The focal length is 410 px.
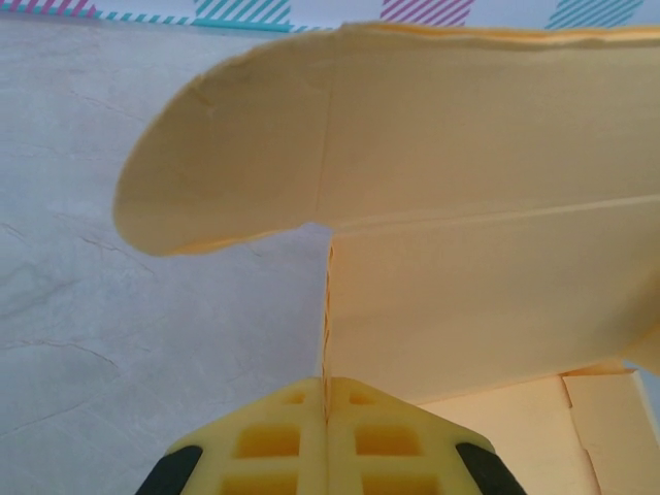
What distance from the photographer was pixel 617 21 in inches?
16.37

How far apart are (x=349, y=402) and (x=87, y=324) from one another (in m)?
0.192

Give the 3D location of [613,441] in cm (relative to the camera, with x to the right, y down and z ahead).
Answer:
(13.9, 9.3, 19.3)

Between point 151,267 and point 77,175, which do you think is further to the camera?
point 77,175

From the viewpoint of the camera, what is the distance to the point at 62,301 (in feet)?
0.725

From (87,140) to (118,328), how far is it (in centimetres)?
14.2

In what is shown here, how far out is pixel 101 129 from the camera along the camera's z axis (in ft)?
0.932

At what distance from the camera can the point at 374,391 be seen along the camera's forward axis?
0.269 feet

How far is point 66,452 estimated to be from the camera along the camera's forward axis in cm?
18.7

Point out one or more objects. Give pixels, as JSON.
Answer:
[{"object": "box wall", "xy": [464, 206]}]

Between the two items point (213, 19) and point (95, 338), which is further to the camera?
point (213, 19)

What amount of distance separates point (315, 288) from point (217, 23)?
0.286 metres

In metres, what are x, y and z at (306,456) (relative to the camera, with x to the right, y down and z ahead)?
(-0.003, 0.031, 0.060)

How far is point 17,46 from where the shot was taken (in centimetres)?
31.4

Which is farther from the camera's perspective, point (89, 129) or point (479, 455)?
point (89, 129)

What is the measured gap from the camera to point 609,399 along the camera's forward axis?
0.645ft

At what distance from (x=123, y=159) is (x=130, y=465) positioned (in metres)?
0.190

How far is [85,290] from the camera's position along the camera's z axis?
0.226 metres
